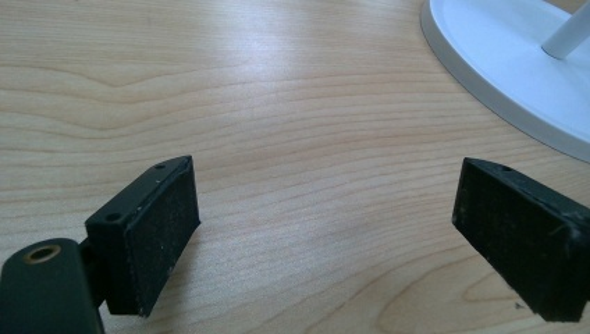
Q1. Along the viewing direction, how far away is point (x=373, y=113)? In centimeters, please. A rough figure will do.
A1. ~16 cm

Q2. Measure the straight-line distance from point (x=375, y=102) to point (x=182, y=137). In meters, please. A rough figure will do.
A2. ~0.10 m

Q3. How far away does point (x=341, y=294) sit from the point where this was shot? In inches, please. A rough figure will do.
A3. ~4 in

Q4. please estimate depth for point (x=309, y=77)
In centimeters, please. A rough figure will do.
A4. ~16 cm

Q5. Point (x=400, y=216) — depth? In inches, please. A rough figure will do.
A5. ~5 in

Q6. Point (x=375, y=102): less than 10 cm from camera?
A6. no

